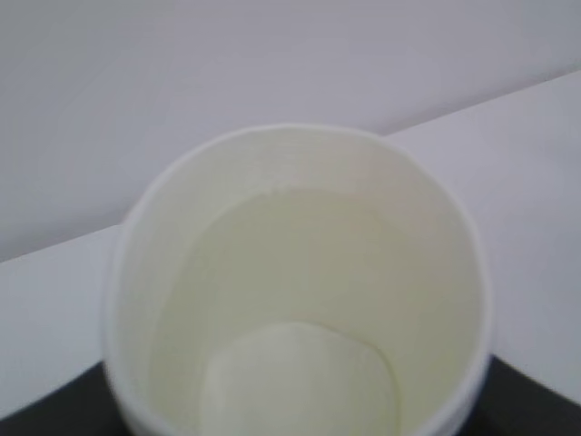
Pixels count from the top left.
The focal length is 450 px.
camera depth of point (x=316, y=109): 40.9 centimetres
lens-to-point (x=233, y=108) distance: 36.6 centimetres
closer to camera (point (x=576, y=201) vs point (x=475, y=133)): point (x=576, y=201)
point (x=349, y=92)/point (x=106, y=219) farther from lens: point (x=349, y=92)
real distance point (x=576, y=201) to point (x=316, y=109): 21.7 centimetres
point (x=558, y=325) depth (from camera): 22.6 centimetres
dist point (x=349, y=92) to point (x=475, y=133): 13.0 centimetres
